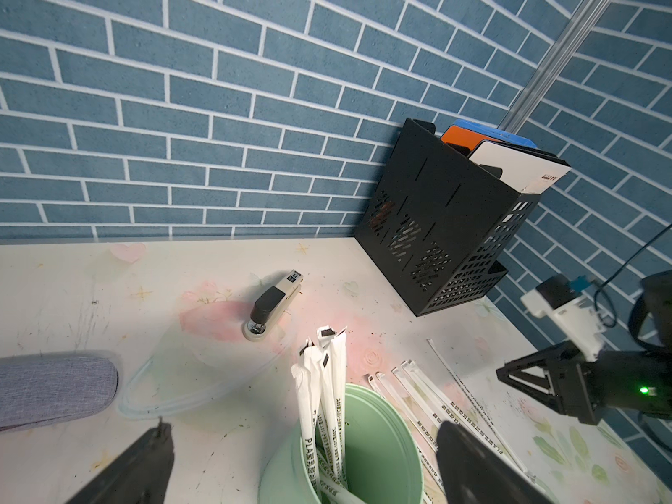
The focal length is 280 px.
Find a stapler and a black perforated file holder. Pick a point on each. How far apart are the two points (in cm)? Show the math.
Stapler: pixel (274, 300), depth ≈ 43.2 cm
Black perforated file holder: pixel (442, 219), depth ≈ 51.6 cm
Difference across the image ≈ 32.6 cm
Depth difference = 51.6 - 43.2 = 8.4 cm
Total distance = sqrt(difference across the image^2 + depth difference^2) = sqrt(32.6^2 + 8.4^2) = 33.7 cm
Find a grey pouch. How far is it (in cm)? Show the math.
Location: (25, 392)
Edge pixels: (6, 359), (17, 429)
Span in the image = sqrt((17 - 6)^2 + (429 - 359)^2) = 71 px
Real span ≈ 7.3 cm
Distance = focal length * real span / span in the image = 280 * 7.3 / 71 = 28.8 cm
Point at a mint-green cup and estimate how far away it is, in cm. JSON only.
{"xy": [397, 469], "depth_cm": 24.3}
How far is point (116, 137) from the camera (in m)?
0.411
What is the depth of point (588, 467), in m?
0.469
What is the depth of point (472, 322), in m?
0.637
